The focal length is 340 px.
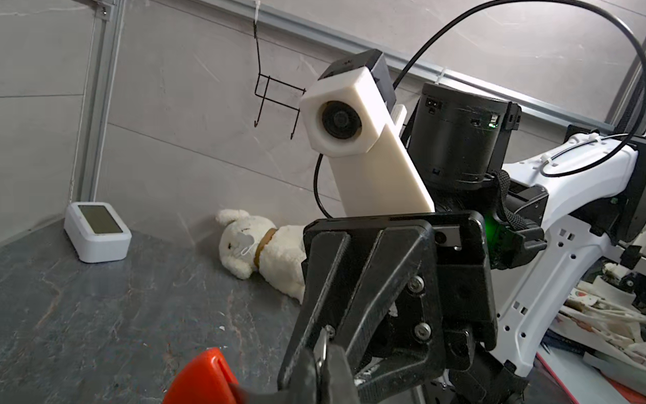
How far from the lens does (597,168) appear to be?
0.38 m

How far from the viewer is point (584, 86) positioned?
0.67m

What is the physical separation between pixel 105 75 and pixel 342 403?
2.645 ft

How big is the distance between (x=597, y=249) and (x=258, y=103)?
601mm

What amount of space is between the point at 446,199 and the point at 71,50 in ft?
2.32

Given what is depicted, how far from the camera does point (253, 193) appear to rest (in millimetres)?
758

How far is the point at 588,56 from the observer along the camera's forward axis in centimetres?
65.1

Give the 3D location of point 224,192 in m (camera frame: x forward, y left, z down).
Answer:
(0.759, 0.218, -0.024)

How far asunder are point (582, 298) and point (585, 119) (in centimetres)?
49.2

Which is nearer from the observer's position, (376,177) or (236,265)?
(376,177)

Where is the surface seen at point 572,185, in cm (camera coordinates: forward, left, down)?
(36.2, -26.3, -1.8)

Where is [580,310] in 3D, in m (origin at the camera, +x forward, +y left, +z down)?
(0.850, -0.622, 0.241)

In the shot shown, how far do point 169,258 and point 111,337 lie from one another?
21.6 cm

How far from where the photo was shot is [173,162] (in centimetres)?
74.5

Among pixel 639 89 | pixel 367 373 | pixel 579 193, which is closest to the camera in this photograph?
pixel 367 373

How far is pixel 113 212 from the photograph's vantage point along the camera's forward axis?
67.6cm

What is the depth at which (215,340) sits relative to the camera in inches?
21.18

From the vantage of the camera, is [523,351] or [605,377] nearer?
[523,351]

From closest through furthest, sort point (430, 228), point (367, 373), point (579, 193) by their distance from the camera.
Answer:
1. point (367, 373)
2. point (430, 228)
3. point (579, 193)

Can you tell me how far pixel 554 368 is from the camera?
759mm

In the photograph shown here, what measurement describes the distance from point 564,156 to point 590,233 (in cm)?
9.6

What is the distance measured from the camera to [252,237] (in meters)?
0.68

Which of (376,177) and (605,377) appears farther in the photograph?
(605,377)
